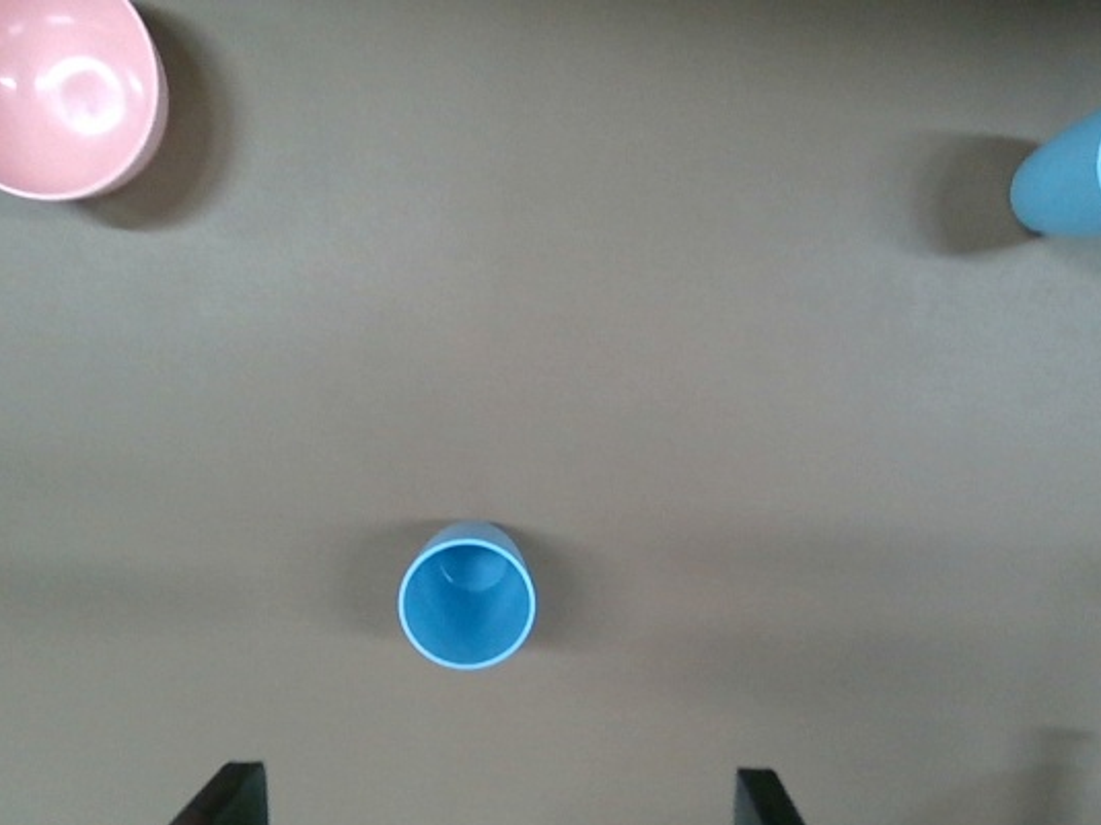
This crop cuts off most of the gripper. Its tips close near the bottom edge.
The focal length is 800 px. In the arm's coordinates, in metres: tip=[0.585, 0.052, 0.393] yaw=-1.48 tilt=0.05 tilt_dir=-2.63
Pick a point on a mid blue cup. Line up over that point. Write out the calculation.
Mid blue cup: pixel (468, 597)
Going straight down, the gripper lands at: (528, 492)
Gap right in the picture ~ -0.042 m
Gap up in the picture ~ -0.071 m
Picture right, in the arm's axes = (cos(yaw), sin(yaw)) = (cos(-1.48), sin(-1.48)) = (0.091, -0.996)
Picture up, in the arm's axes = (-sin(yaw), cos(yaw)) = (0.996, 0.091)
Move = gap right * picture right + gap up * picture up = -0.042 * (0.091, -0.996) + (-0.071) * (0.996, 0.091) = (-0.075, 0.035) m
Goal = tip + move = (0.585, 0.052) + (-0.075, 0.035) = (0.510, 0.087) m
Length of the move = sqrt((-0.075)**2 + 0.035**2) = 0.083 m
Lined up to begin with (within 0.02 m)? 0.083 >= 0.02, so no
